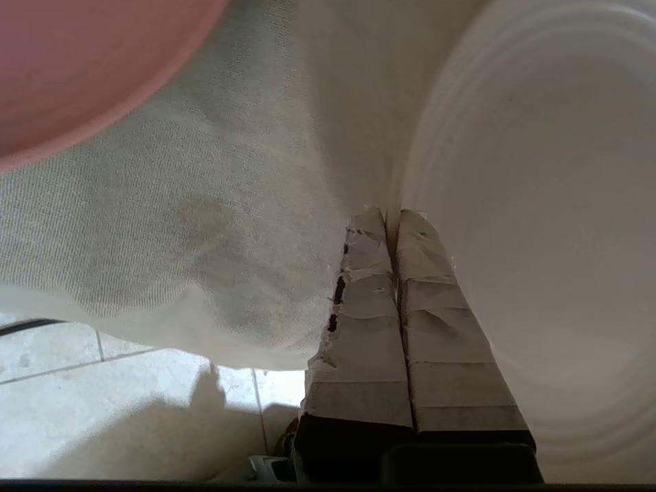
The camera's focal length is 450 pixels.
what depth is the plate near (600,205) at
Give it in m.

I'd estimate 0.178 m.

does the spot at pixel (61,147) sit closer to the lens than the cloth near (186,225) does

yes

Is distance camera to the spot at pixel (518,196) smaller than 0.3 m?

yes

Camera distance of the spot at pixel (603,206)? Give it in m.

That's 0.178 m.

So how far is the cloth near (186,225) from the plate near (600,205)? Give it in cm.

roughly 16.3 cm

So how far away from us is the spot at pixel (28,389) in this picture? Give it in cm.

56.6 cm.

